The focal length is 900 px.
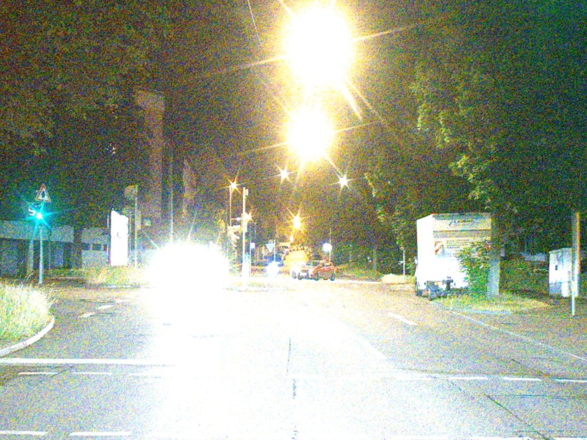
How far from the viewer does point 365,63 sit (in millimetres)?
44677

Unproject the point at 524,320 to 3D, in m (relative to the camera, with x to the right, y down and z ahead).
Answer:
(5.83, 2.42, 22.59)

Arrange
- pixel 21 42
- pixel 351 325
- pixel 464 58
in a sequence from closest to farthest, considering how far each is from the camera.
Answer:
pixel 21 42 < pixel 351 325 < pixel 464 58

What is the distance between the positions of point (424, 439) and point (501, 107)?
66.7 feet

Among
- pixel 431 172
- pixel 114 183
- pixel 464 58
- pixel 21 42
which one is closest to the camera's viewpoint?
pixel 21 42

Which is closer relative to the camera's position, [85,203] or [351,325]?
[351,325]

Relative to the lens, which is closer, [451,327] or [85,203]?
[451,327]

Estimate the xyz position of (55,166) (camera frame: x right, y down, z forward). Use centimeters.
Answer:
(-1292, -276, 4971)

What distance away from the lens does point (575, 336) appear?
58.7 ft

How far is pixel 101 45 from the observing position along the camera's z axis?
66.7 ft

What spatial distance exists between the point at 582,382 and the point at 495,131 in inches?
670

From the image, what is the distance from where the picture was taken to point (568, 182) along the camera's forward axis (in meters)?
27.6

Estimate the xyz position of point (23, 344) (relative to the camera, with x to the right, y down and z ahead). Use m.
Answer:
(-4.34, 1.91, 14.59)

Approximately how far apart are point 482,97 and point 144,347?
46.6 ft

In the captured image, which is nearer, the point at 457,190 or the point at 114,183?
the point at 457,190

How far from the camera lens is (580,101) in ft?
87.1

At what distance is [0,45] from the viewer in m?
17.4

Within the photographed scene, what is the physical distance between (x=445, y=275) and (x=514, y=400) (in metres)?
22.2

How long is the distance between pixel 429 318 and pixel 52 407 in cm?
1568

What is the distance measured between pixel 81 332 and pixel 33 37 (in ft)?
17.9

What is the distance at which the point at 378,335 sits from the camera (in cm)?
1811

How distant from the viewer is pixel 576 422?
8.41 m

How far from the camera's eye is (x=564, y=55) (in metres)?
25.3
